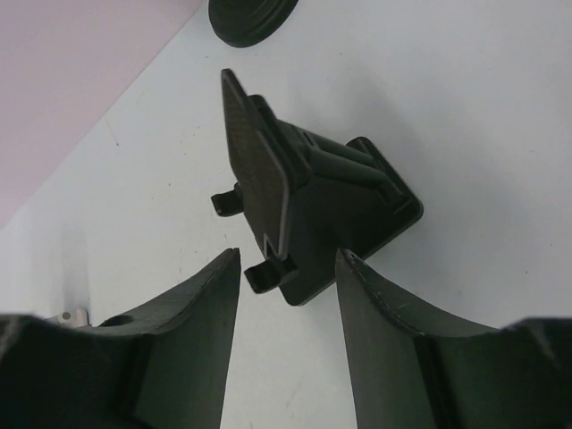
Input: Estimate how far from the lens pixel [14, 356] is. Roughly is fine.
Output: Roughly 0.03 m.
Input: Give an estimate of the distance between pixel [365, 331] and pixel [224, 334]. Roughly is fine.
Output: roughly 0.05 m
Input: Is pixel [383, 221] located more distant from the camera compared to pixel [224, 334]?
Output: Yes
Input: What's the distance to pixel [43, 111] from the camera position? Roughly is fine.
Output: Roughly 0.44 m.
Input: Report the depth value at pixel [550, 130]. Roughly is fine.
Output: Somewhere near 0.18 m.
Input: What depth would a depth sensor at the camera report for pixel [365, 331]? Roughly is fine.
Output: 0.09 m from the camera.
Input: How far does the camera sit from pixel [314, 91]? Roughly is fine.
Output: The camera is 0.28 m from pixel [314, 91].
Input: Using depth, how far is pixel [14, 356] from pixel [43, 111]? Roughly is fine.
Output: It's about 0.51 m.
